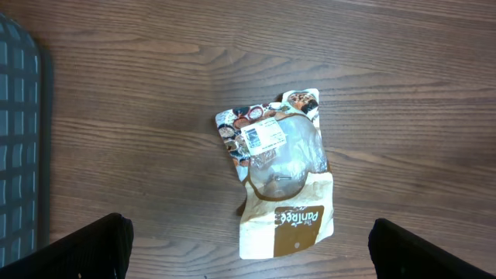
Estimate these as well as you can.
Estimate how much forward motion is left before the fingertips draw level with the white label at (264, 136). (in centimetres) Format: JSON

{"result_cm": 21.6}

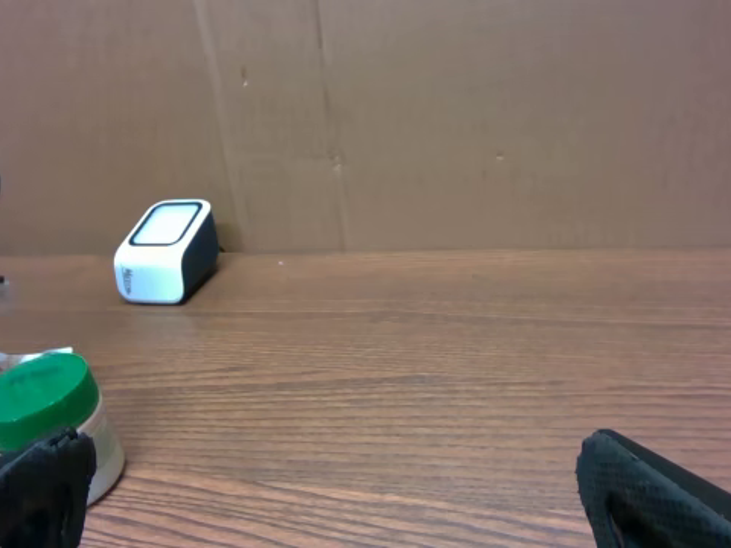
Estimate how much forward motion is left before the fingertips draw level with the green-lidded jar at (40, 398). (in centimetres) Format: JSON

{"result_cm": 16.3}

